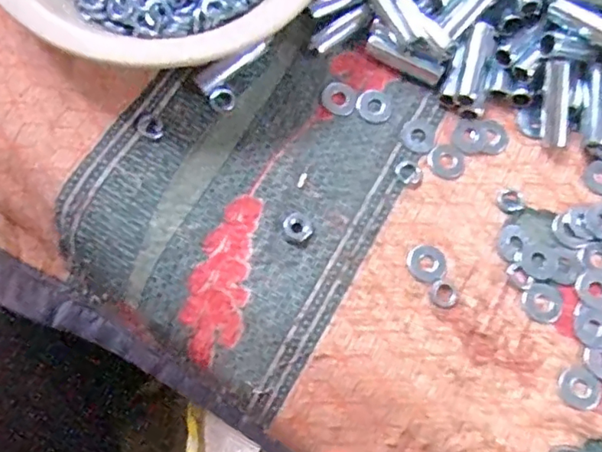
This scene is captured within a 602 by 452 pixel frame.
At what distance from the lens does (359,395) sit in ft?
0.802

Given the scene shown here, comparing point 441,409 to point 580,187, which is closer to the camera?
point 441,409

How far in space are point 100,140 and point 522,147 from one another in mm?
214

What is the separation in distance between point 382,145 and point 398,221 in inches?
1.62

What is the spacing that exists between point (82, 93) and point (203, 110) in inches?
2.34

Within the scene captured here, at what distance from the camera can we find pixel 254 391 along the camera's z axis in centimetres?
25.3

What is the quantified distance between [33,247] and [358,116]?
191mm

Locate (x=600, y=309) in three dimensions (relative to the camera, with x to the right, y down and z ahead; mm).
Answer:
(144, 40, 258)

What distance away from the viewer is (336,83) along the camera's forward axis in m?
0.285

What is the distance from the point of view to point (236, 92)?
0.909 feet

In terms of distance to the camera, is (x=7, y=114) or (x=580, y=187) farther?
(x=580, y=187)

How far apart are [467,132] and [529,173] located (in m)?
0.038

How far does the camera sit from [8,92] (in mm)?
253

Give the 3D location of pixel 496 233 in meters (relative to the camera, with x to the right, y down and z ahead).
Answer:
(0.098, 0.004, 0.269)

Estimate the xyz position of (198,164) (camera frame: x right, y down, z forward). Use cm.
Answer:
(-5.1, -3.1, 26.6)

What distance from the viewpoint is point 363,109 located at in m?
0.283

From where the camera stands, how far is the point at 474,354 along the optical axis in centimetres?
25.1

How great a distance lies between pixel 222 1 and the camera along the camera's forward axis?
0.250 meters

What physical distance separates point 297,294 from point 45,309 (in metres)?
0.146

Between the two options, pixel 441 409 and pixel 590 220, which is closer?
pixel 441 409

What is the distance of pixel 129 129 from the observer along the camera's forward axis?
263 mm
